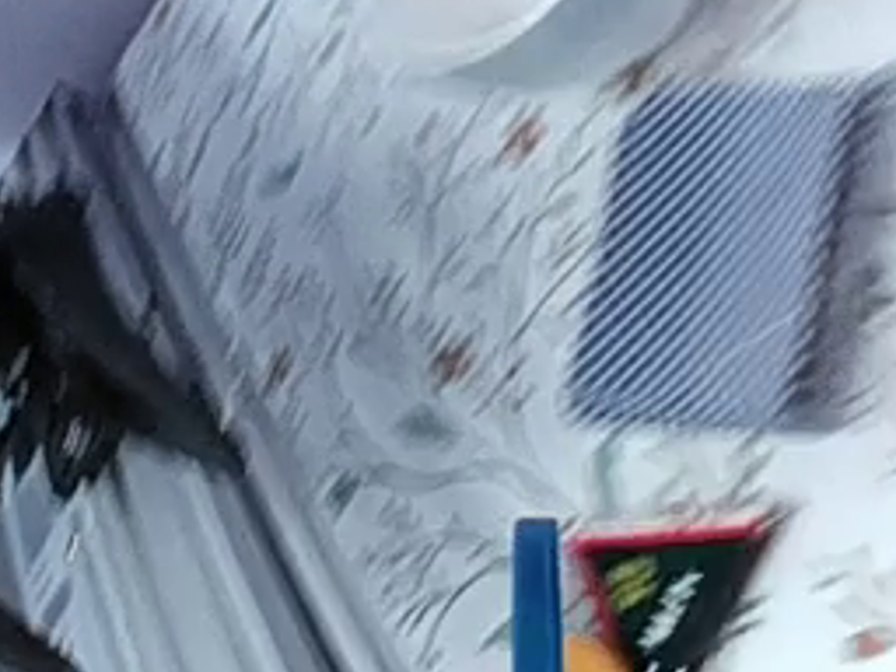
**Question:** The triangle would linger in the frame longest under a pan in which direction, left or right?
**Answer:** right

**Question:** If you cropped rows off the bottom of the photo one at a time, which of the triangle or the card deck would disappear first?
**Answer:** the triangle

